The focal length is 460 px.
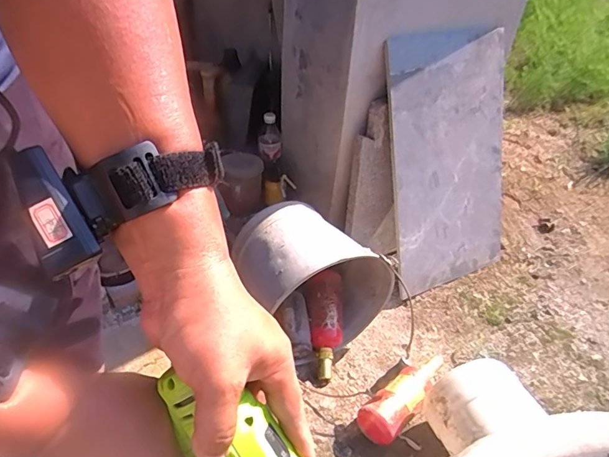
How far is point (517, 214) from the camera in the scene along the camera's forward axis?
144.7cm

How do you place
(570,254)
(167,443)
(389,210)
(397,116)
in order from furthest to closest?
(570,254) > (389,210) > (397,116) > (167,443)

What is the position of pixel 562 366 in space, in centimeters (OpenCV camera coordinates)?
(54.8, 29.7, 99.4)

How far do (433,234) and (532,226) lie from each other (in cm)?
43.8

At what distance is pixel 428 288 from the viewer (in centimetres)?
118.1

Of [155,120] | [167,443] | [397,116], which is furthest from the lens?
[397,116]

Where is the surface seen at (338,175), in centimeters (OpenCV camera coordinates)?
(8.0, -12.6, 114.2)

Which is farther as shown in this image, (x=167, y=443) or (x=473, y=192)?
(x=473, y=192)

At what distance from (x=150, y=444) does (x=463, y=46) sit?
1.086 metres

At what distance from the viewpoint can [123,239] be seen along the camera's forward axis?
275mm

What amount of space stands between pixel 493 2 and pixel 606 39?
1.410 m

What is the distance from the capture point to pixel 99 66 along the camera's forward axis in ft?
0.806

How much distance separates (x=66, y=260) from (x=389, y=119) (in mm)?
895

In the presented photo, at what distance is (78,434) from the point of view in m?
0.279

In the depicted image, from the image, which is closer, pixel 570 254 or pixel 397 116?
pixel 397 116

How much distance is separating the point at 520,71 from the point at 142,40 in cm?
228.1

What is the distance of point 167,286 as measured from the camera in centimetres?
26.1

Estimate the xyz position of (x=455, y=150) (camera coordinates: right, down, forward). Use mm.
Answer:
(358, -184, 1143)

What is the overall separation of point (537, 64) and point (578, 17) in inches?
13.30

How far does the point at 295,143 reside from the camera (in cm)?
124.8

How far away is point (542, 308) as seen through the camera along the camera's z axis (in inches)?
44.35

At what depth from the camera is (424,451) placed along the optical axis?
2.737 feet

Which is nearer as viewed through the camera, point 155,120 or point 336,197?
point 155,120
